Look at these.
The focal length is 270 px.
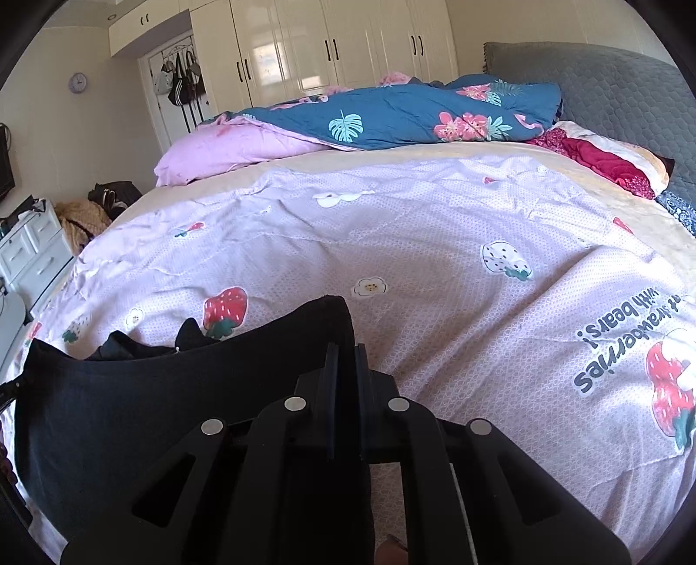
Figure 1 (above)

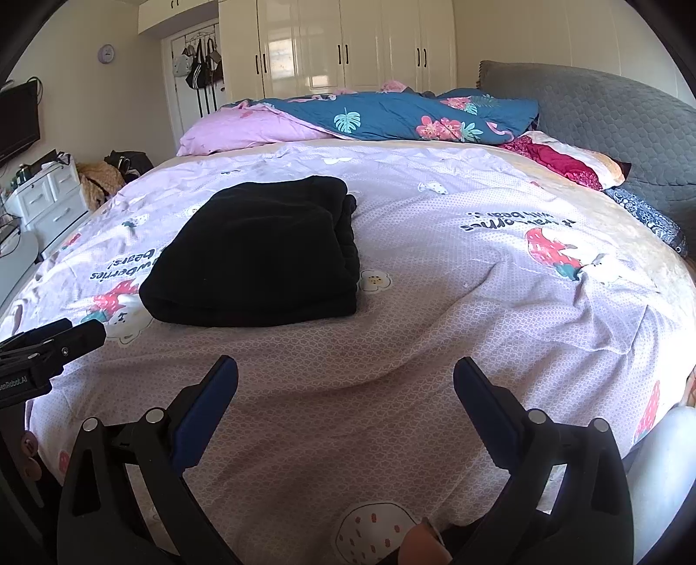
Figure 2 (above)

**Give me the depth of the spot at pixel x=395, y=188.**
44 cm

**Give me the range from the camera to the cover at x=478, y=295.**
20 cm

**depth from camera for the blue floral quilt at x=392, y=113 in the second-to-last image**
68 cm

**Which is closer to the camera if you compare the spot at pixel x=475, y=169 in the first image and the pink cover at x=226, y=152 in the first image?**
the spot at pixel x=475, y=169 in the first image

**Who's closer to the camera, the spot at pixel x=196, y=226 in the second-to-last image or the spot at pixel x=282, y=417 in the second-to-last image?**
the spot at pixel x=282, y=417 in the second-to-last image

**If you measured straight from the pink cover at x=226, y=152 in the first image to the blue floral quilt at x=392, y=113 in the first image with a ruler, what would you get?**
62 cm

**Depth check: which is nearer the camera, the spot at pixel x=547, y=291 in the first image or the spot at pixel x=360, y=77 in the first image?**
the spot at pixel x=547, y=291 in the first image

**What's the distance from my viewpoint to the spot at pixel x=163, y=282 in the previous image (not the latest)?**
32 cm

